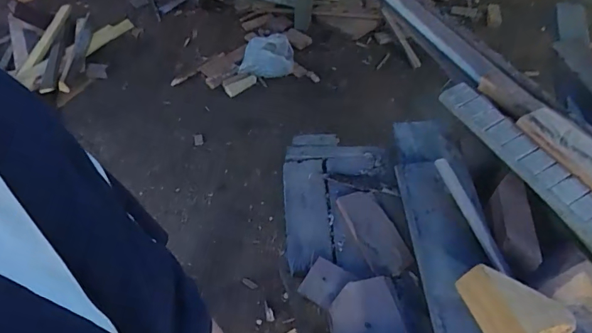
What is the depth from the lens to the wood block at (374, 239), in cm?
59.5
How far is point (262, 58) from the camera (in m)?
1.639
